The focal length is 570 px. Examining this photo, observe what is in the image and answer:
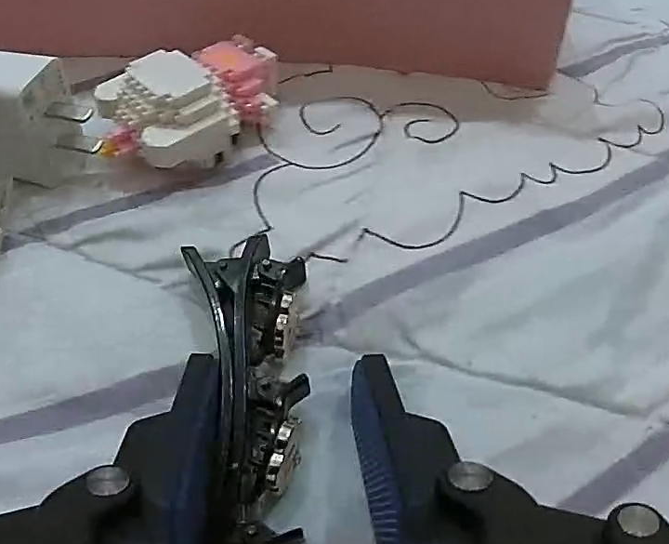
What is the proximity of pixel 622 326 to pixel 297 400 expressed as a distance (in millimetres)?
81

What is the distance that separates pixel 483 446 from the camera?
0.113 metres

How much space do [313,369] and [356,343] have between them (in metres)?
0.012

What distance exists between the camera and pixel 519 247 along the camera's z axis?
0.145 metres

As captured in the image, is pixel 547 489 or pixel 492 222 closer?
pixel 547 489

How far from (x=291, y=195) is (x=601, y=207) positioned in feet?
0.295

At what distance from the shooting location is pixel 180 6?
0.597ft

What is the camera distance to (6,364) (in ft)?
0.398

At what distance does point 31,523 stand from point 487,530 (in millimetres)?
64

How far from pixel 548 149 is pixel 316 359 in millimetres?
101

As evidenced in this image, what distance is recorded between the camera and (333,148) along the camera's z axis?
6.56 inches

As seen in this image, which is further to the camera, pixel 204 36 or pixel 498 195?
pixel 204 36

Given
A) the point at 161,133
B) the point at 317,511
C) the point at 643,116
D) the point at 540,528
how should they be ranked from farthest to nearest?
the point at 643,116
the point at 161,133
the point at 317,511
the point at 540,528

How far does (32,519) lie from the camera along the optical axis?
7.0cm

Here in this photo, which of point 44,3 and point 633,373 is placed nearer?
point 633,373

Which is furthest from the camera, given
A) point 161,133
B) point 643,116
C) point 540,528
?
point 643,116

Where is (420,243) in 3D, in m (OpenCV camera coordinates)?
(0.022, -0.007, 0.145)

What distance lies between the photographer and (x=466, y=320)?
132mm

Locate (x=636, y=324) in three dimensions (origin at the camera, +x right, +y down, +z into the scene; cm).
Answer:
(7.7, 1.4, 13.0)

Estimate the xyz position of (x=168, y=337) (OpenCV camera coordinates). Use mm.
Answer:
(-38, 15, 128)

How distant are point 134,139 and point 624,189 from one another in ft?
0.480

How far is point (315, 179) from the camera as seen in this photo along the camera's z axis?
6.25 inches

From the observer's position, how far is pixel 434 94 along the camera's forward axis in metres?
0.184
